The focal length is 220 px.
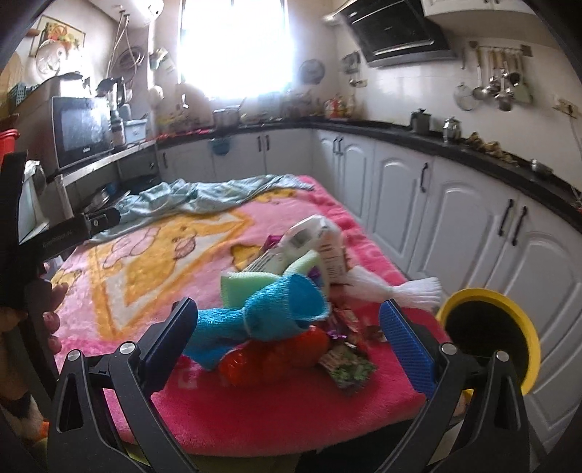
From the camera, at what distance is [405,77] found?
1156 millimetres

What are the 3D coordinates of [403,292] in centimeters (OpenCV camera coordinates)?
(15.7, 7.3, 27.1)

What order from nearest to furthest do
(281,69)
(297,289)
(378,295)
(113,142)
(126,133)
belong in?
(297,289), (378,295), (113,142), (126,133), (281,69)

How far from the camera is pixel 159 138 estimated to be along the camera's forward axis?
137.4cm

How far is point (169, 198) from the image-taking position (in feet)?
1.923

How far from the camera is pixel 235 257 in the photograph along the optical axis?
0.403 meters

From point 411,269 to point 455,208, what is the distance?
1.348 feet

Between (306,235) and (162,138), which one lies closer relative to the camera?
(306,235)

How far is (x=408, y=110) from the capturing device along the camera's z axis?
126.8 cm

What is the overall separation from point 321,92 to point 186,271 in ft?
7.627

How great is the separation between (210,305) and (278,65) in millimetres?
2345

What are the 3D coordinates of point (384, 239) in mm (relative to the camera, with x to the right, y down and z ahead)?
(520, -2, 1142)

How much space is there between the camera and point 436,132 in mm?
1093

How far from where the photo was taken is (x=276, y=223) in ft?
1.662

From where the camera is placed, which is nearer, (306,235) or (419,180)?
(306,235)

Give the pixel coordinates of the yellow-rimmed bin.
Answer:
[524, 328]

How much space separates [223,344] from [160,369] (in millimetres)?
148

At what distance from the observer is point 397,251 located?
3.446 ft
